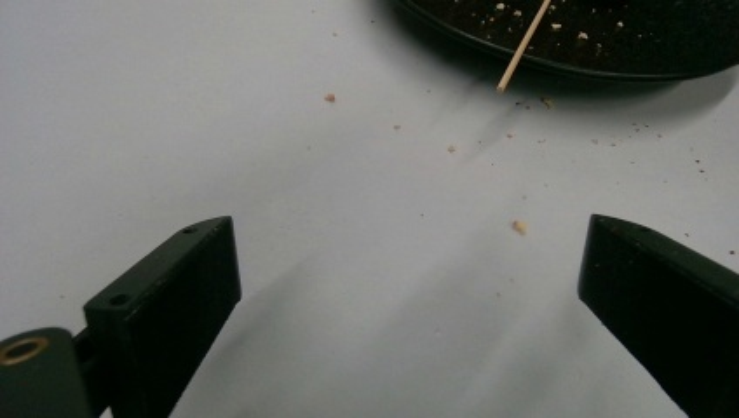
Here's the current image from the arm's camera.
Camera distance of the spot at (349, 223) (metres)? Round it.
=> 0.13 m
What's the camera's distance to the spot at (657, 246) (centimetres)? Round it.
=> 7 cm
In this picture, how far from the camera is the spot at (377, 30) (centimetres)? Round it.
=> 19 cm
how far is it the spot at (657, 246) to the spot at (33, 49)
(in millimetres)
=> 242 mm
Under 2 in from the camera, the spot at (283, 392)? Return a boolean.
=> false
